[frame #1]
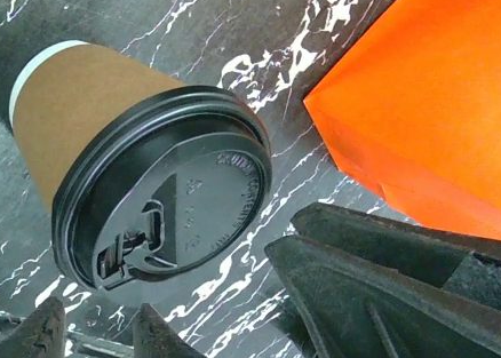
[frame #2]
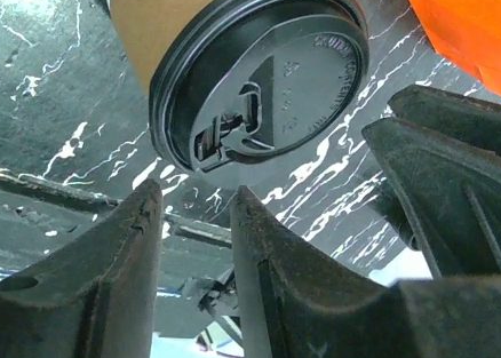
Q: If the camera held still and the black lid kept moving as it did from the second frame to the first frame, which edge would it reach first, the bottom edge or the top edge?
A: The bottom edge
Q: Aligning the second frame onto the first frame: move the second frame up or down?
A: Down
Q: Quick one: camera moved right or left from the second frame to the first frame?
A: Right
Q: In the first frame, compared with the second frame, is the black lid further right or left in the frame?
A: Left
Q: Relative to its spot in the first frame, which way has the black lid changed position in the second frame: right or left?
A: Right
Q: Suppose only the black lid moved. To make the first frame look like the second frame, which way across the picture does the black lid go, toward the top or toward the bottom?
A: Toward the top
